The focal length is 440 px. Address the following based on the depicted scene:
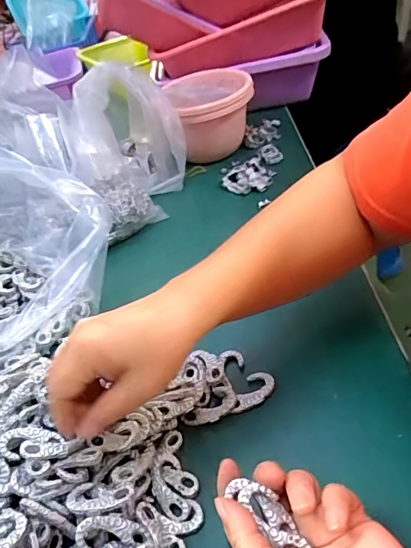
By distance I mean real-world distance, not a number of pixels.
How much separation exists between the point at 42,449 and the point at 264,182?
452mm

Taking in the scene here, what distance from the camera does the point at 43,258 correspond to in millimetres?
546

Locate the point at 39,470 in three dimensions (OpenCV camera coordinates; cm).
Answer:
(-12.2, 14.4, 30.4)

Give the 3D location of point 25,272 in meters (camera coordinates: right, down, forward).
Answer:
(-0.216, -0.001, 0.514)

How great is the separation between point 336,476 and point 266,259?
16.6cm

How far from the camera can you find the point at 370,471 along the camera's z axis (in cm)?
31.7

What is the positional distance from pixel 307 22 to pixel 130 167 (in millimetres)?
344

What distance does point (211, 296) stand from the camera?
300 millimetres

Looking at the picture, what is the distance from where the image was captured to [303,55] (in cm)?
73.3

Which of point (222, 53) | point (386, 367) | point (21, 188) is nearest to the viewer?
point (386, 367)

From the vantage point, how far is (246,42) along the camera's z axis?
0.72 meters

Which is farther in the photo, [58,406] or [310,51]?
[310,51]

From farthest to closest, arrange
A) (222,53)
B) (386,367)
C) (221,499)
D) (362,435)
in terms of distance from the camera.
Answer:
(222,53) > (386,367) > (362,435) > (221,499)

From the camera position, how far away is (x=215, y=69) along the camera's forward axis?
0.73m

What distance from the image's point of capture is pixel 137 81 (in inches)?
23.32

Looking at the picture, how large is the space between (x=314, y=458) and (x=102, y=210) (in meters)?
0.28

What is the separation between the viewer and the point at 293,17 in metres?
0.70

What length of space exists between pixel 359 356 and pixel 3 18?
62.14 inches

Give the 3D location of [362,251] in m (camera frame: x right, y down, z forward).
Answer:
(0.124, -0.017, 0.366)

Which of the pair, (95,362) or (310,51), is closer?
(95,362)

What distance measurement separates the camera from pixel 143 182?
64.9 cm

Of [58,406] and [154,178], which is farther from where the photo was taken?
[154,178]

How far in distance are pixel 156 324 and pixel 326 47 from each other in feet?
2.08
